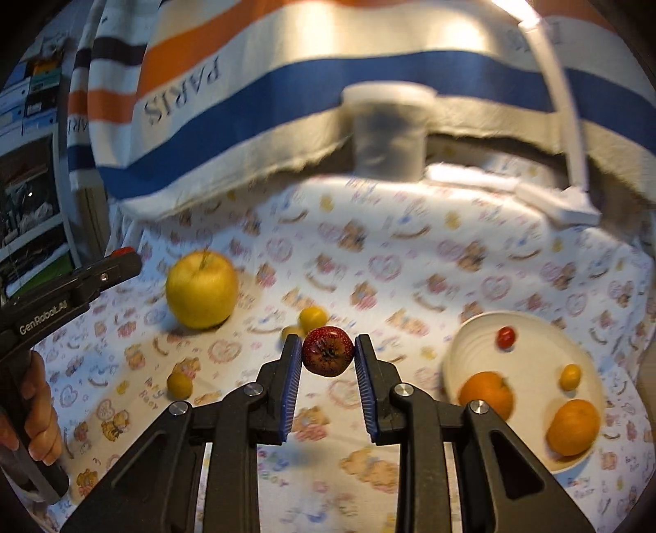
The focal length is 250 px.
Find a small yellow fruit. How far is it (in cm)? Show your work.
Location: (313, 317)
Endpoints: (299, 323), (325, 311)
Size in the image = √((325 - 299)² + (323 - 311)²) = 29 px
Real size ≈ 2.9 cm
Distance = focal length · real size / size in the image = 250 · 2.9 / 29 = 25.0 cm
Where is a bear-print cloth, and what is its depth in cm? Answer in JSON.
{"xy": [399, 263], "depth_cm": 26.6}
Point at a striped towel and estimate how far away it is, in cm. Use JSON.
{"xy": [192, 101], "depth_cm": 21.6}
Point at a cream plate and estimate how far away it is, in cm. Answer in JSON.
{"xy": [531, 367], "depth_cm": 18.4}
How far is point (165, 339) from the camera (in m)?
0.238
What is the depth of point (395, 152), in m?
0.228
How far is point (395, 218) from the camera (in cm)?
24.1
